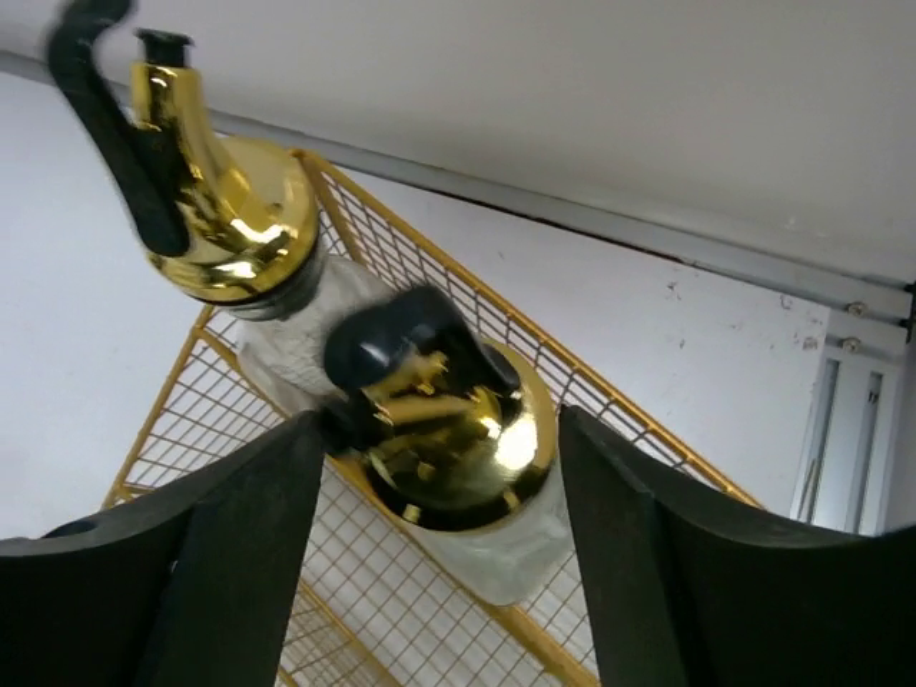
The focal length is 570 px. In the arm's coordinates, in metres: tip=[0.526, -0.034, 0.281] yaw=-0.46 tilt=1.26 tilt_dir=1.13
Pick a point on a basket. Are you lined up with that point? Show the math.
Basket: pixel (379, 616)
Spot straight below the gripper: (478, 517)
Error right in the picture ~ -0.066 m
Error up in the picture ~ -0.061 m
Picture right, in the arm's axes = (cos(yaw), sin(yaw)) = (cos(-0.46), sin(-0.46)) = (0.896, -0.444)
Picture up, in the arm's axes = (-sin(yaw), cos(yaw)) = (0.444, 0.896)
Move = error right * picture right + error up * picture up = -0.066 * (0.896, -0.444) + (-0.061) * (0.444, 0.896) = (-0.086, -0.025) m
Goal = tip + move = (0.526, -0.034) + (-0.086, -0.025) = (0.440, -0.059) m
Distance to move = sqrt((-0.086)**2 + (-0.025)**2) = 0.090 m
Lined up (within 0.02 m)? 0.090 >= 0.02, so no
